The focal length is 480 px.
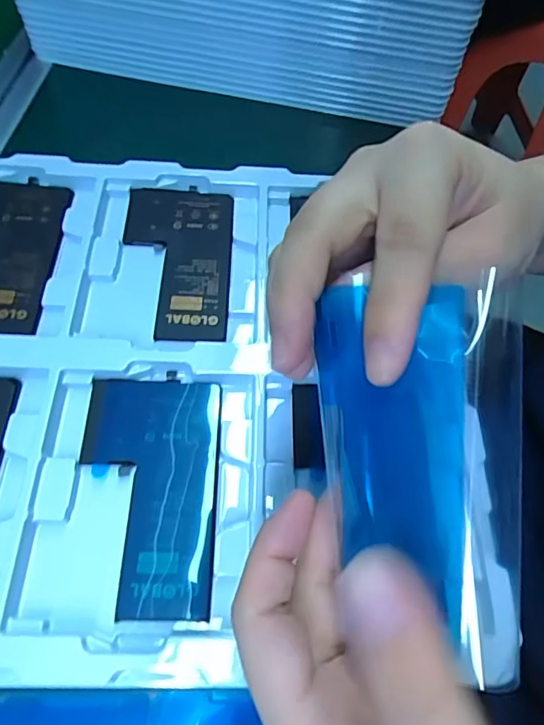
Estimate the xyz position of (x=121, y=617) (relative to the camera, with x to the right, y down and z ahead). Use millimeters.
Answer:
(-63, 106, 199)

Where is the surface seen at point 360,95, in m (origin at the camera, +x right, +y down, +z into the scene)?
(0.065, -0.197, 0.352)

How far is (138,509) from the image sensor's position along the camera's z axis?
22.0 centimetres

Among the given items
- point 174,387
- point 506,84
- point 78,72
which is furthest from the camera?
point 506,84

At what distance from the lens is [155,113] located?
0.413 metres

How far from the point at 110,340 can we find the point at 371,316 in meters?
0.158

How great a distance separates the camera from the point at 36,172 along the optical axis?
30.5cm

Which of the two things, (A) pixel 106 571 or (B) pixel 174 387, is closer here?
(A) pixel 106 571

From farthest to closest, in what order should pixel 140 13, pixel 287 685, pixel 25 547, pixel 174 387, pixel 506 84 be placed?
pixel 506 84 → pixel 140 13 → pixel 174 387 → pixel 25 547 → pixel 287 685

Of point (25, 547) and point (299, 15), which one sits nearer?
point (25, 547)

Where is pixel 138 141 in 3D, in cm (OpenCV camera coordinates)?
(-12.7, -21.0, 45.3)

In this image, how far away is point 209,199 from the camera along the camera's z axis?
30.7 centimetres

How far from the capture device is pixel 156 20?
33.7cm

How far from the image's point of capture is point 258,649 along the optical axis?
0.137 m

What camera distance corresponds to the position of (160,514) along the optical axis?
21.7 cm

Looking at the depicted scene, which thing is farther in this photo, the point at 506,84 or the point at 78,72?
the point at 506,84

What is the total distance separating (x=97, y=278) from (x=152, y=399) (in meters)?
0.085

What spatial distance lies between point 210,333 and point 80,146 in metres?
0.322

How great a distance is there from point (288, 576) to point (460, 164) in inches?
5.66

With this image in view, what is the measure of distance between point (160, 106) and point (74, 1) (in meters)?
0.089

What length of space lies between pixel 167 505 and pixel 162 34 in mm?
329

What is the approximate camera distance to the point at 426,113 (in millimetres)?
358

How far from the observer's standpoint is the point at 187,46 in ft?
1.144
